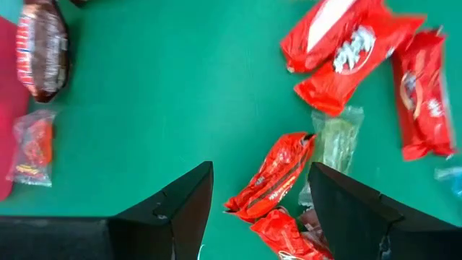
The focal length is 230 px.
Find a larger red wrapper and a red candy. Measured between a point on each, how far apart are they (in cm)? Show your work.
Larger red wrapper: at (258, 198), depth ≈ 17.2 cm
Red candy: at (326, 90), depth ≈ 17.1 cm
Offset in the image plane ≈ 9.3 cm
Depth offset = 17.2 − 17.1 = 0.1 cm
Total distance = √(offset in the image plane² + depth offset²) = √(9.3² + 0.1²) = 9.3 cm
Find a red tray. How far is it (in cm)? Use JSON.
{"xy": [13, 91], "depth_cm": 20.6}
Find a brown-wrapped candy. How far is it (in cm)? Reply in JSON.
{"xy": [42, 38], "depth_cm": 19.7}
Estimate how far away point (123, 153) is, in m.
0.212
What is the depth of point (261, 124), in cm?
19.3
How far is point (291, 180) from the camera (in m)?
0.168
